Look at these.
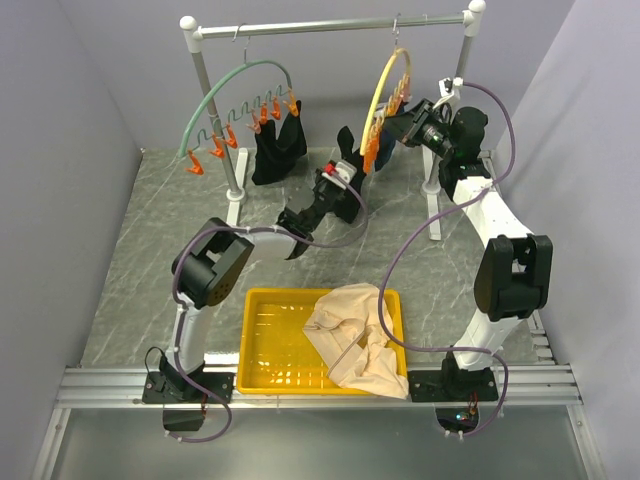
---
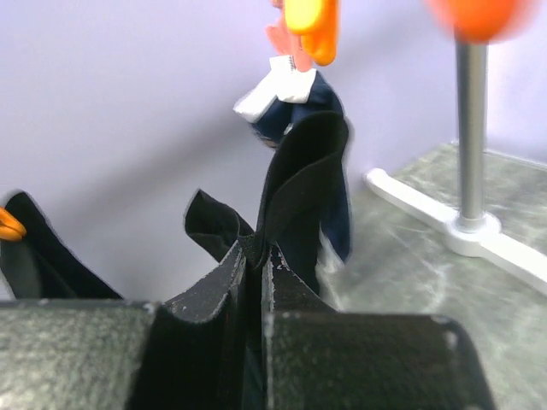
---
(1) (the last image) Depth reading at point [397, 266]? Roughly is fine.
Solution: Maybe 40 cm.
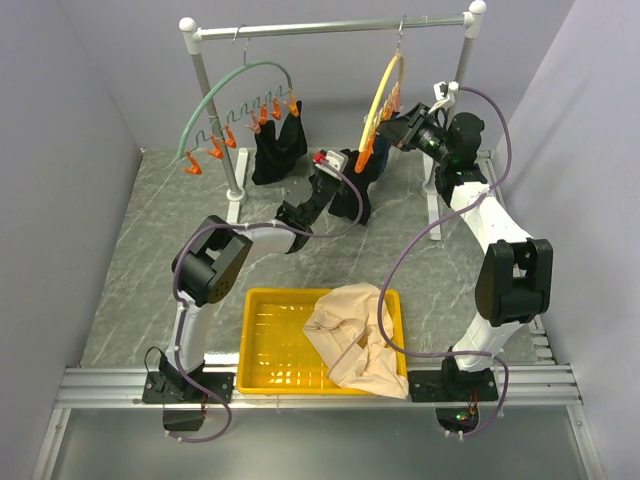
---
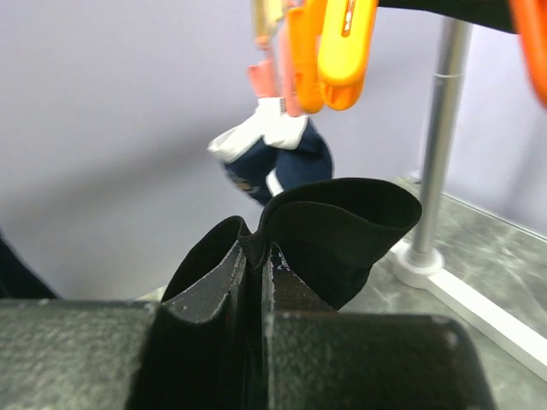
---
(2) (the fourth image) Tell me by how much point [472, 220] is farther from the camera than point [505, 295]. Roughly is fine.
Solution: About 12 cm further away.
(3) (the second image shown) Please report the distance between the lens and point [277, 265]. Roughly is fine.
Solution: Point [277, 265] sits about 11 cm away.
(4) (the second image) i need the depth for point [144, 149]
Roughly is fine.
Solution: About 38 cm from the camera.
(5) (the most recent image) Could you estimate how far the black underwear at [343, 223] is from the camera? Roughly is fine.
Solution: Close to 15 cm.
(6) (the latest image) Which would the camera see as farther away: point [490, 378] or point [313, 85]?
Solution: Point [490, 378] is deeper.
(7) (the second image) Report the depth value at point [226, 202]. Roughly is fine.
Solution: 45 cm or so.
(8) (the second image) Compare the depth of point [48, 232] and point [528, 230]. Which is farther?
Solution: Point [528, 230] sits farther back.
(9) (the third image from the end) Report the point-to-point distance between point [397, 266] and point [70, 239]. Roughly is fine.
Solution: About 38 cm, straight-line.
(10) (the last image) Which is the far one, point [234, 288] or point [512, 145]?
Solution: Point [512, 145] lies farther out.
